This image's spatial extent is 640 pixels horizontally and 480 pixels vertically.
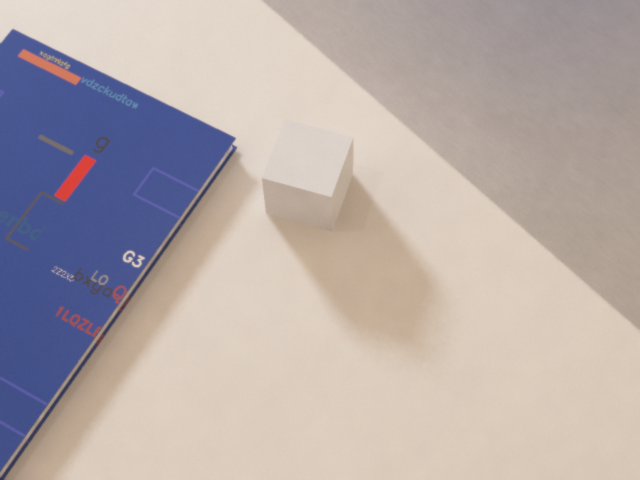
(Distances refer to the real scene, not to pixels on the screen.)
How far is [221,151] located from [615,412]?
21.6 cm

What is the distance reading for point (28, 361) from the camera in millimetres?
572

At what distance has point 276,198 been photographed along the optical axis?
0.600m

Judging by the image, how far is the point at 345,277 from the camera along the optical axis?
1.968 feet

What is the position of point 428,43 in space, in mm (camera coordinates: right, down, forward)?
(141, -256, 1712)

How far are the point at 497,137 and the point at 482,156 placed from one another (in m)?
0.034

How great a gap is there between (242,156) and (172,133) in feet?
0.115

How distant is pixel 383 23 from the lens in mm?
1728

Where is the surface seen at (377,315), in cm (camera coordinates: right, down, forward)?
(2.6, 3.4, 59.1)

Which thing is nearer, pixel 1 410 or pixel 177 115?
pixel 1 410

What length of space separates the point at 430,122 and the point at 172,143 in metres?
1.059

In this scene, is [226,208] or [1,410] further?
[226,208]

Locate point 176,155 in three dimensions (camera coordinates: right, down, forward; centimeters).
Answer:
(-6.8, -4.0, 62.0)

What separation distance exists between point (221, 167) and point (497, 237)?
0.441ft

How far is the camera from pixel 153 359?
1.913 ft

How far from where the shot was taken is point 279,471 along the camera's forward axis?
1.831 ft

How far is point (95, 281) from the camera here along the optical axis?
590mm

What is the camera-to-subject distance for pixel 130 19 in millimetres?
670

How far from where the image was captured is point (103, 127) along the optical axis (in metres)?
0.628
